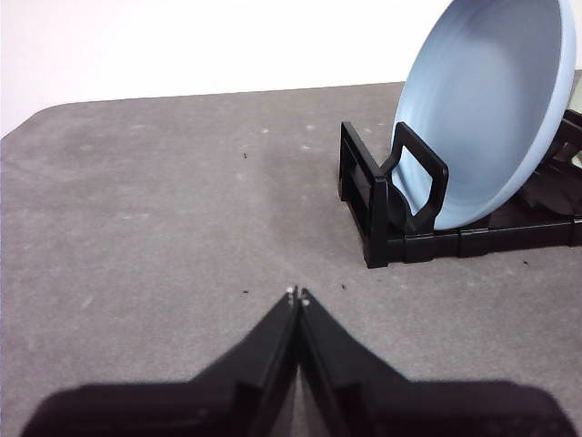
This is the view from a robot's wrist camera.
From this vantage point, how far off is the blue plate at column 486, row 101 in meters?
0.327 metres
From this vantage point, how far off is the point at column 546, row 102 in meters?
0.241 metres
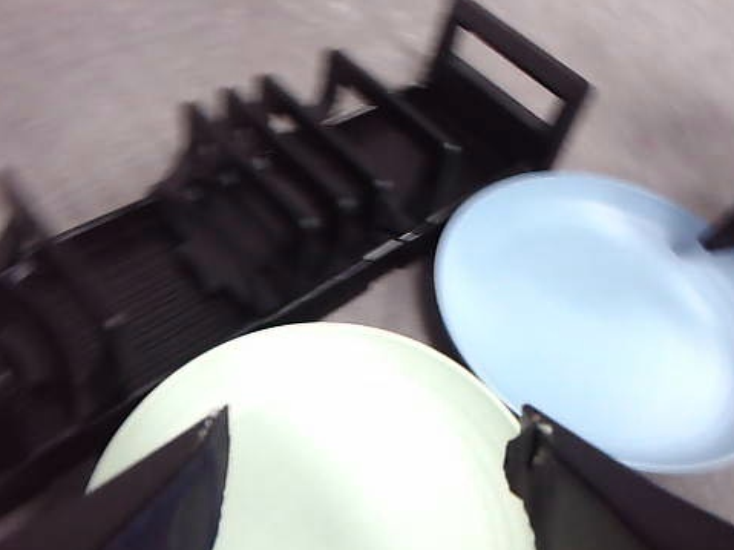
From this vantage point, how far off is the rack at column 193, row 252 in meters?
0.379 metres
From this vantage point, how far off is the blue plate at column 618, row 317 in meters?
0.412 metres
